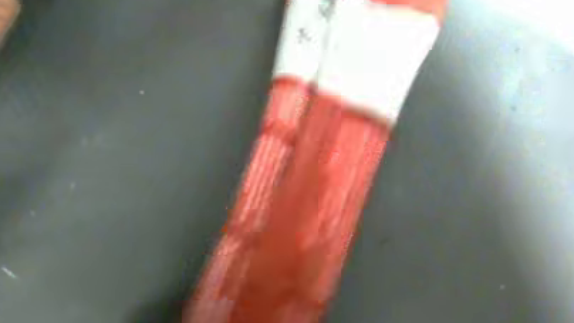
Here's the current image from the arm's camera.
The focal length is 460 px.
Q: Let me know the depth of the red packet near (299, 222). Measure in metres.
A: 0.095 m.
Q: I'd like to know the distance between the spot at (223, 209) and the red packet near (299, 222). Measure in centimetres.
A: 1.6 cm.
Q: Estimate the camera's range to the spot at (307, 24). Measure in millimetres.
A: 104 mm.
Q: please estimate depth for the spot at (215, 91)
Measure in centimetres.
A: 10.2 cm.
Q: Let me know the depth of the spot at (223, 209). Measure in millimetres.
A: 98 mm.
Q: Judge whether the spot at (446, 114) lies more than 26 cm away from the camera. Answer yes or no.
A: No.
